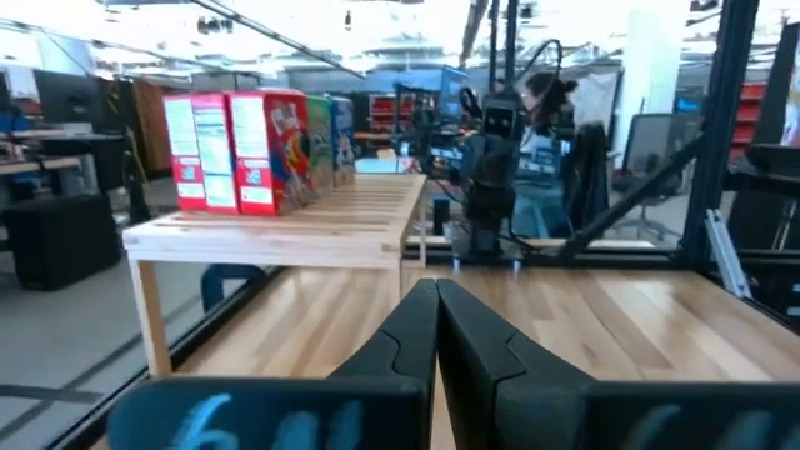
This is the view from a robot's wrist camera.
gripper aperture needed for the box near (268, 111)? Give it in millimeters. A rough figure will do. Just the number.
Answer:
78
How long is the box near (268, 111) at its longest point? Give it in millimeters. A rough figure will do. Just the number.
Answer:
118
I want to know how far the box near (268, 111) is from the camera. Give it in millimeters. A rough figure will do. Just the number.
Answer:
379
